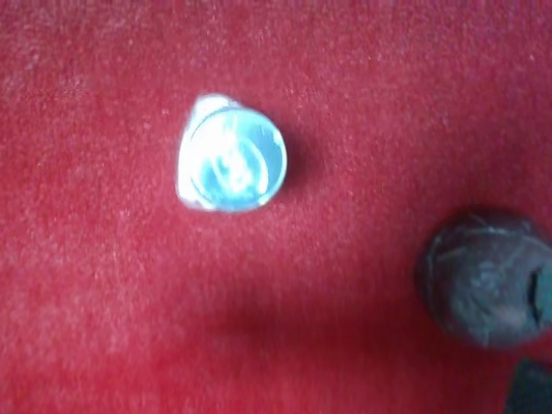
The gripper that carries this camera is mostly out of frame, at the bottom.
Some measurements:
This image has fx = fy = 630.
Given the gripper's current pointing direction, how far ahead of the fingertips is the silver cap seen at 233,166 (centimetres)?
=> Close to 8.3 centimetres.
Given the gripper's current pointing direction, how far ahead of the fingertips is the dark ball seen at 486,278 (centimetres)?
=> Close to 11.7 centimetres.
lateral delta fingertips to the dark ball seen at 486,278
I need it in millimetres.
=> Estimate: 97 millimetres to the right.
